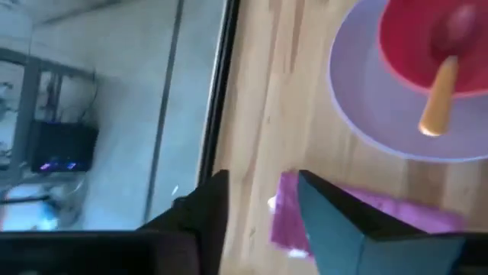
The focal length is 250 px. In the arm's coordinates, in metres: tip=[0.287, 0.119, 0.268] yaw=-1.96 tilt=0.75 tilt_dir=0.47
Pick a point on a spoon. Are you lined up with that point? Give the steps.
Spoon: pixel (453, 30)
Spot straight below the gripper: (374, 172)
Error right in the picture: about 0.098 m
Error up in the picture: about 0.168 m
Picture right, in the arm's axes = (cos(yaw), sin(yaw)) = (cos(-1.96), sin(-1.96)) = (-0.379, -0.925)
Picture up, in the arm's axes = (-sin(yaw), cos(yaw)) = (0.925, -0.379)
Move = error right * picture right + error up * picture up = 0.098 * (-0.379, -0.925) + 0.168 * (0.925, -0.379) = (0.118, -0.154) m
New position = tip + move = (0.287, 0.119) + (0.118, -0.154) = (0.405, -0.035) m
Length of the move = sqrt(0.118^2 + (-0.154)^2) = 0.194 m
Lined up (within 0.02 m)? 0.194 >= 0.02, so no
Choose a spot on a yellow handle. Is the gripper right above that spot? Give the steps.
Yellow handle: pixel (435, 119)
Spot straight below the gripper: (374, 172)
Error right in the picture: about 0.068 m
Error up in the picture: about 0.048 m
Picture right, in the arm's axes = (cos(yaw), sin(yaw)) = (cos(-1.96), sin(-1.96)) = (-0.379, -0.925)
Picture up, in the arm's axes = (-sin(yaw), cos(yaw)) = (0.925, -0.379)
Move = error right * picture right + error up * picture up = 0.068 * (-0.379, -0.925) + 0.048 * (0.925, -0.379) = (0.019, -0.081) m
New position = tip + move = (0.287, 0.119) + (0.019, -0.081) = (0.306, 0.038) m
Length of the move = sqrt(0.019^2 + (-0.081)^2) = 0.083 m
Lined up (within 0.02 m)? 0.083 >= 0.02, so no
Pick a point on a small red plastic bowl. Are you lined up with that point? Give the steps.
Small red plastic bowl: pixel (410, 17)
Spot straight below the gripper: (374, 172)
Error right in the picture: about 0.058 m
Error up in the picture: about 0.186 m
Picture right, in the arm's axes = (cos(yaw), sin(yaw)) = (cos(-1.96), sin(-1.96)) = (-0.379, -0.925)
Picture up, in the arm's axes = (-sin(yaw), cos(yaw)) = (0.925, -0.379)
Move = error right * picture right + error up * picture up = 0.058 * (-0.379, -0.925) + 0.186 * (0.925, -0.379) = (0.150, -0.124) m
New position = tip + move = (0.287, 0.119) + (0.150, -0.124) = (0.437, -0.005) m
Length of the move = sqrt(0.150^2 + (-0.124)^2) = 0.195 m
Lined up (within 0.02 m)? 0.195 >= 0.02, so no
